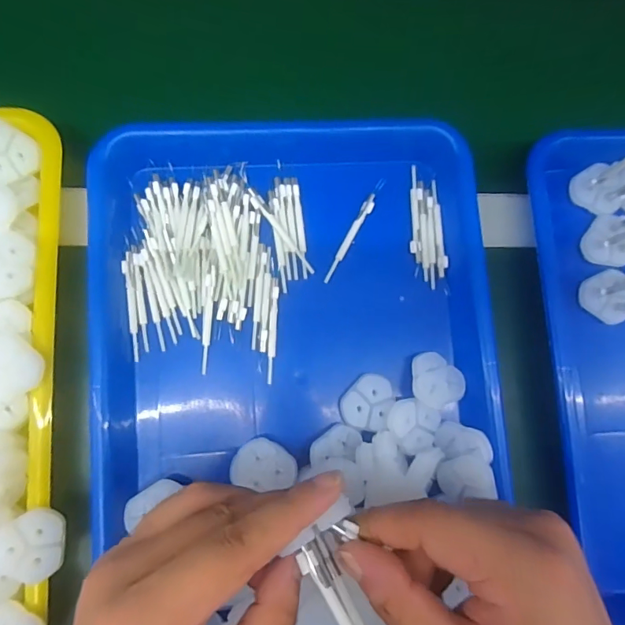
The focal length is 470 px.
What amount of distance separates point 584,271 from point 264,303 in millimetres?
229

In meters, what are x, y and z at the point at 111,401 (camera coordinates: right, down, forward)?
(-0.120, 0.053, 0.278)

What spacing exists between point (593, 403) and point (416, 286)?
154 millimetres

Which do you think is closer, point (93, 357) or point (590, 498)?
point (93, 357)

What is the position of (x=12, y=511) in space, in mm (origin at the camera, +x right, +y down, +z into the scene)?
(-172, 114, 268)

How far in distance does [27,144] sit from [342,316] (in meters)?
0.227

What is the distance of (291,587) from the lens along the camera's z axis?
0.637 feet

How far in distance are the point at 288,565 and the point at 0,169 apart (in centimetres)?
28.7

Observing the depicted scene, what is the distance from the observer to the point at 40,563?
251 mm

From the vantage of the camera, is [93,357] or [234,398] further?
[234,398]

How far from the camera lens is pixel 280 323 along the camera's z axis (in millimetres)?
309

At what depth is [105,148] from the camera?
0.292 m

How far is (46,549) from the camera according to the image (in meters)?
0.254

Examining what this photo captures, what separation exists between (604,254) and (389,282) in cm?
15.4

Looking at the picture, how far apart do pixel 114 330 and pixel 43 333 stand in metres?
0.039

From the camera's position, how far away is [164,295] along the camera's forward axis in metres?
0.302

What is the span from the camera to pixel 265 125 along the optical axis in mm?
321

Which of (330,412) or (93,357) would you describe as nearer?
(93,357)

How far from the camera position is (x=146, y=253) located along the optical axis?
30.2 cm

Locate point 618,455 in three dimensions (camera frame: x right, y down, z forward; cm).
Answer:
(21.4, 10.0, 32.6)

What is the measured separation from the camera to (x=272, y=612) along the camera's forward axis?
188 millimetres
